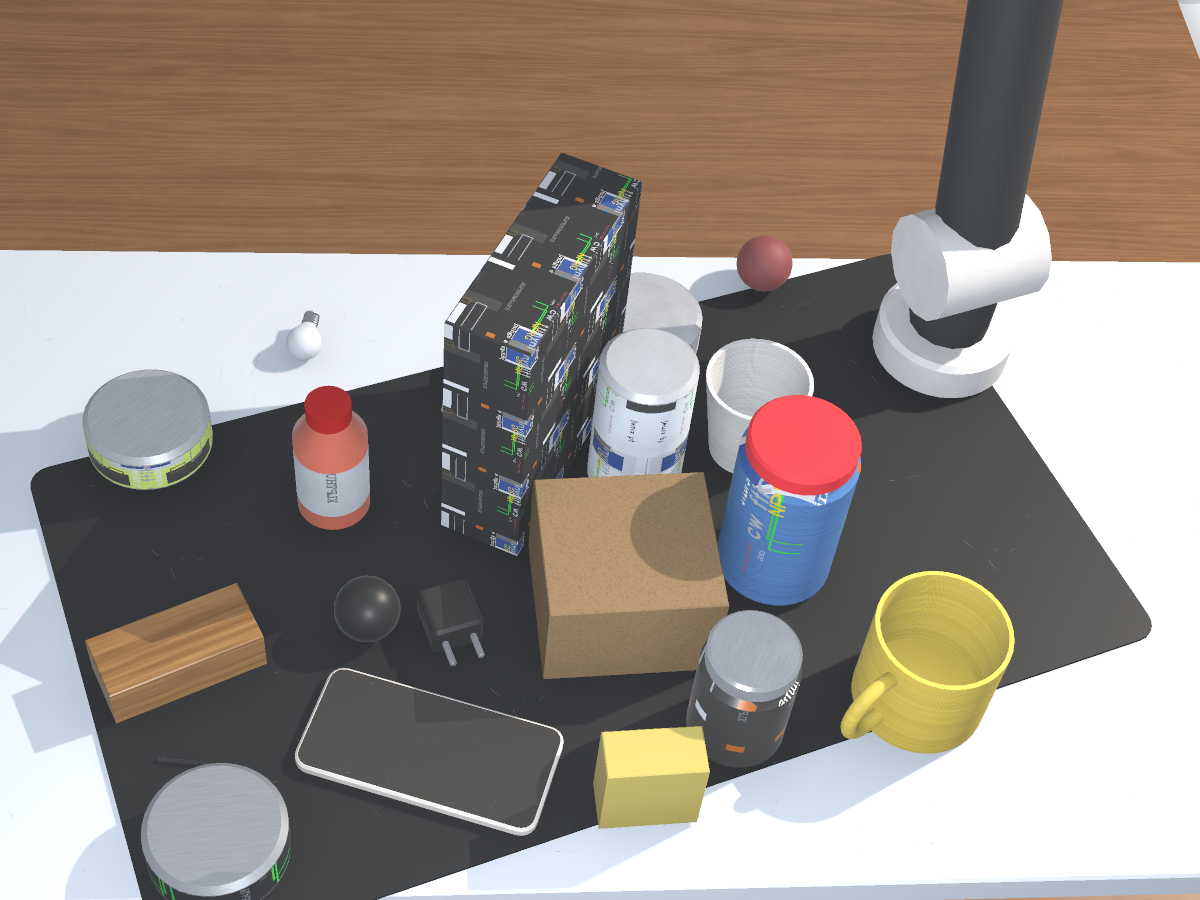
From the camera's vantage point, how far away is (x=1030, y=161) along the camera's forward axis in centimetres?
123.5

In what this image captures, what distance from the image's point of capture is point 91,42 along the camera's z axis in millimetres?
2645

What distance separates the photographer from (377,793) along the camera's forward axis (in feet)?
3.670

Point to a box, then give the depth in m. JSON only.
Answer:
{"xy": [650, 776], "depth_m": 1.070}

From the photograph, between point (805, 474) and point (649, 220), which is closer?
point (805, 474)

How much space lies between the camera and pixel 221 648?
1137 millimetres

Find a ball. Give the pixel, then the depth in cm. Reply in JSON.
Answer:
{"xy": [367, 608], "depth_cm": 115.7}

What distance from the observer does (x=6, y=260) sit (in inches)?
53.99

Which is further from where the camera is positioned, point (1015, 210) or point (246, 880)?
point (1015, 210)

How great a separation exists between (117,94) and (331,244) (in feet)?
1.391

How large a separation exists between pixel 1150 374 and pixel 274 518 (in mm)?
666

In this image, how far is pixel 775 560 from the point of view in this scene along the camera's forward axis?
3.879 feet

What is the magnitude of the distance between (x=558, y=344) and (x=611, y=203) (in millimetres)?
103

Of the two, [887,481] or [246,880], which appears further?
[887,481]

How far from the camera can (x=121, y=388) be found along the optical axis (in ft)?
4.123

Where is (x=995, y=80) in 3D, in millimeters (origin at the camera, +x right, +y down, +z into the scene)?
(255, -239, 1177)

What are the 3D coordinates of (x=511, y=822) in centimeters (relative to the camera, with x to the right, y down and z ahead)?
(-5.4, 22.6, 110.7)

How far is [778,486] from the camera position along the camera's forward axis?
3.710ft

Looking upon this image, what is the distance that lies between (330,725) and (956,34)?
1.992m
